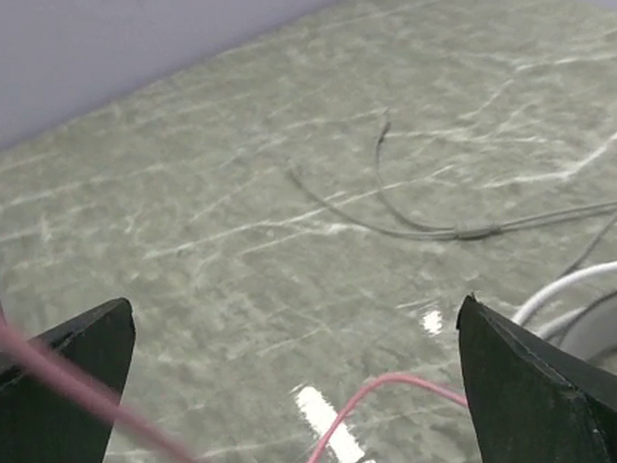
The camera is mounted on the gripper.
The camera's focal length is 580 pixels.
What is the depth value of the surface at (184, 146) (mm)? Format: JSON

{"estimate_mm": 619}

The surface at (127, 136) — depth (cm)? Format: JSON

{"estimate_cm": 65.8}

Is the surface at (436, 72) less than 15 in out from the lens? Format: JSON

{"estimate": false}

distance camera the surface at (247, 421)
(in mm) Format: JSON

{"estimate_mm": 364}

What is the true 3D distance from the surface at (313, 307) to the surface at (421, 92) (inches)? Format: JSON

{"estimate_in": 11.7}

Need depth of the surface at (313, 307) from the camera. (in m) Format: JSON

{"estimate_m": 0.423}

